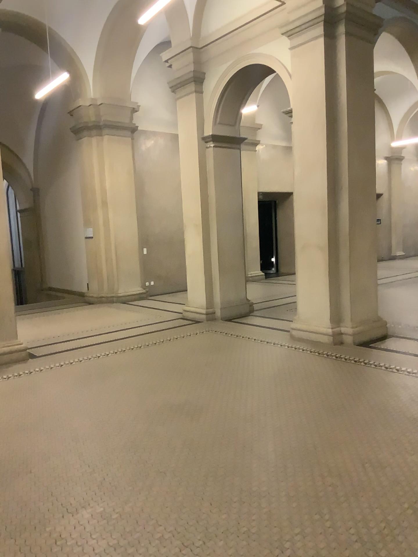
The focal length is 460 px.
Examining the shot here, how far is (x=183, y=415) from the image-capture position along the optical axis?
154 inches

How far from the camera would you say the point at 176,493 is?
2.77 metres

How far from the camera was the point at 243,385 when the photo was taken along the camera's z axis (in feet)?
15.0

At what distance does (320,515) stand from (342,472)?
1.54ft

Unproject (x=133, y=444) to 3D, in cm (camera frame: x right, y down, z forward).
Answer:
(-56, 128, 345)

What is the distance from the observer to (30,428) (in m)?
3.82

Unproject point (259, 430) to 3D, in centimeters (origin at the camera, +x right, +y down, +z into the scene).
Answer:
(39, 122, 355)

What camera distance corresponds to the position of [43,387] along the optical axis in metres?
4.79

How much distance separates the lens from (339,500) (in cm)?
261

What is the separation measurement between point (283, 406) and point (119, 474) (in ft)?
5.13

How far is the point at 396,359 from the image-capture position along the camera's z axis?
4996mm

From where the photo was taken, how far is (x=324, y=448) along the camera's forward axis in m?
3.21

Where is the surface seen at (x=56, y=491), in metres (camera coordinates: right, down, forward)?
(-0.94, 1.36, 2.87)

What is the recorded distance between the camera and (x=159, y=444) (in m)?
3.43

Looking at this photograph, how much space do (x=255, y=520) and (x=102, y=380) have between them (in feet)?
9.10
